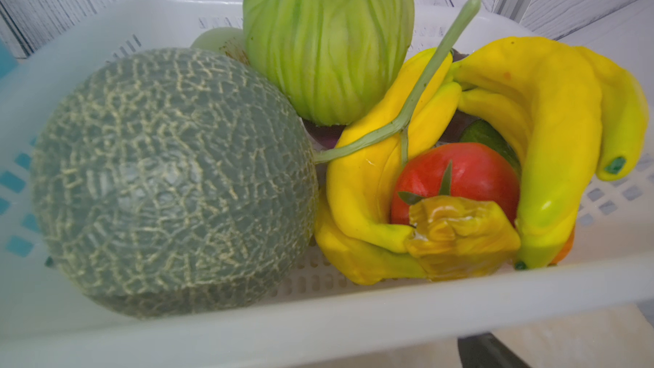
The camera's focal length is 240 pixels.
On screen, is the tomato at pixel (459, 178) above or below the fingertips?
Above.
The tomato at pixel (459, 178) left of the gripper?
No.
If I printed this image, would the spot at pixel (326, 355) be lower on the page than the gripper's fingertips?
Yes.
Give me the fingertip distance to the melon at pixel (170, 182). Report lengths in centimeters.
7.6 cm.
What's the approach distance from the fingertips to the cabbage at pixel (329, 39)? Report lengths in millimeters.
42 mm.
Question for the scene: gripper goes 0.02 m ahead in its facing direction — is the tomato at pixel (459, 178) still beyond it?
Yes.
